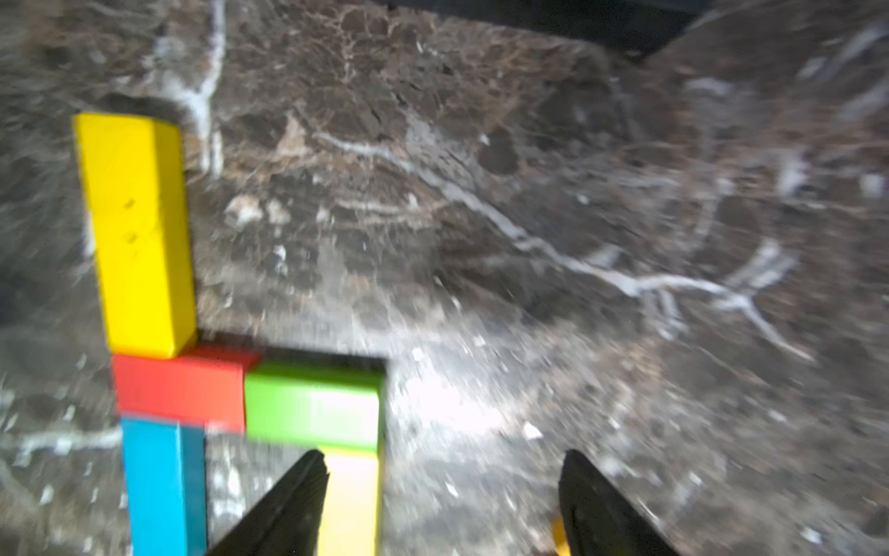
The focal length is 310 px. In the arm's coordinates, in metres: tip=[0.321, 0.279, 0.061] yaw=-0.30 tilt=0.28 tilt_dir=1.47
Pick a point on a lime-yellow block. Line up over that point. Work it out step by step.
Lime-yellow block: pixel (131, 155)
Where the gripper would land: (448, 375)
Gap right in the picture ≈ -0.123 m
Gap up in the picture ≈ 0.090 m
Picture right, in the arm's axes = (cos(yaw), sin(yaw)) = (cos(-0.30), sin(-0.30)) = (0.955, -0.296)
Picture up, in the arm's axes = (-sin(yaw), cos(yaw)) = (0.296, 0.955)
Move = gap right · picture right + gap up · picture up = -0.123 · (0.955, -0.296) + 0.090 · (0.296, 0.955) = (-0.091, 0.122) m
Goal = tip + move = (0.321, 0.279) + (-0.091, 0.122) = (0.230, 0.401) m
Length of the move = √((-0.091)² + 0.122²) = 0.152 m
Lined up before moving (within 0.02 m)? 0.152 ≥ 0.02, so no
